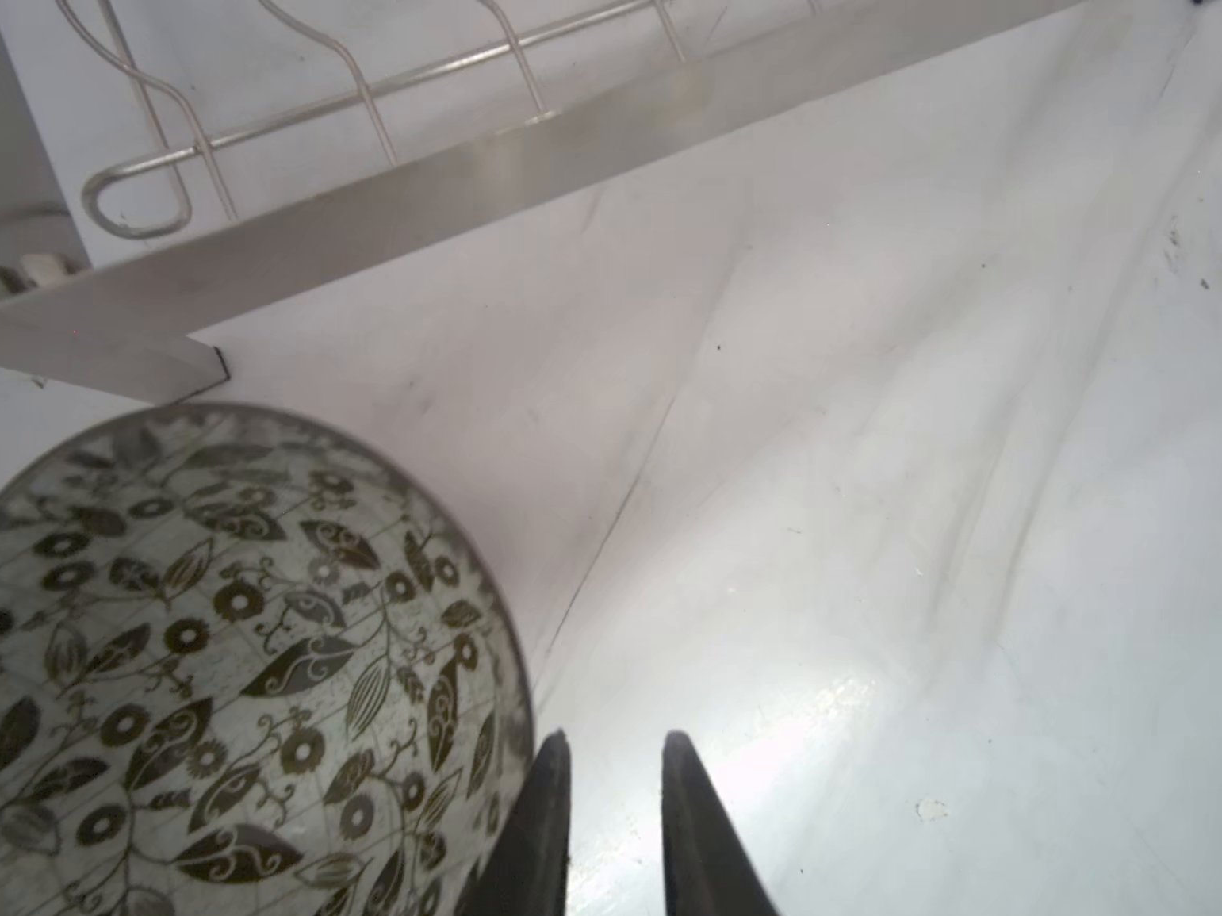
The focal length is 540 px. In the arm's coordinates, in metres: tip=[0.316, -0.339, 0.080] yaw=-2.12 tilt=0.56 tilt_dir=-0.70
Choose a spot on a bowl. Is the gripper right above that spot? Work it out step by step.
Bowl: pixel (218, 684)
Where the gripper would land: (592, 658)
Error right in the image: about -0.098 m
Error up in the image: about 0.001 m
Image right, in the arm's axes = (cos(yaw), sin(yaw)) = (cos(-2.12), sin(-2.12)) = (-0.522, -0.853)
Image up, in the arm's axes = (-sin(yaw), cos(yaw)) = (0.853, -0.522)
Move = error right * image right + error up * image up = -0.098 * (-0.522, -0.853) + 0.001 * (0.853, -0.522) = (0.052, 0.083) m
Target = tip + move = (0.316, -0.339) + (0.052, 0.083) = (0.368, -0.256) m
Distance to move = sqrt(0.052^2 + 0.083^2) = 0.098 m
Lined up (within 0.02 m)? 0.098 >= 0.02, so no
